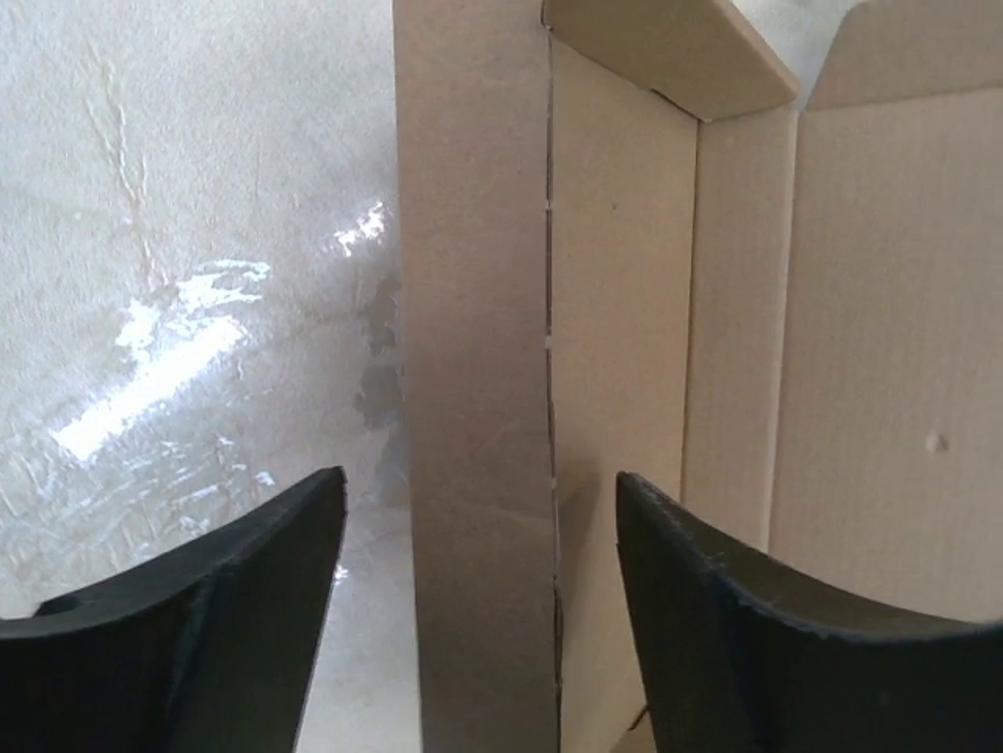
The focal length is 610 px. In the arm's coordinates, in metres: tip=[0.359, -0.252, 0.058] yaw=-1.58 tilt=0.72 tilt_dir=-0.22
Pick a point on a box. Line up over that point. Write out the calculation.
Box: pixel (718, 291)
Going straight down, the gripper lands at: (477, 482)
Error right in the image ≈ 0.085 m
Error up in the image ≈ 0.047 m
Image right, in the arm's axes = (cos(yaw), sin(yaw)) = (cos(-1.58), sin(-1.58)) = (-0.009, -1.000)
Image up, in the arm's axes = (-sin(yaw), cos(yaw)) = (1.000, -0.009)
Move = error right × image right + error up × image up = 0.085 × (-0.009, -1.000) + 0.047 × (1.000, -0.009) = (0.046, -0.085) m
Goal = tip + move = (0.359, -0.252) + (0.046, -0.085) = (0.405, -0.337) m
Distance to move = √(0.046² + (-0.085)²) = 0.097 m
Lined up to begin with (within 0.02 m)? 0.097 ≥ 0.02, so no
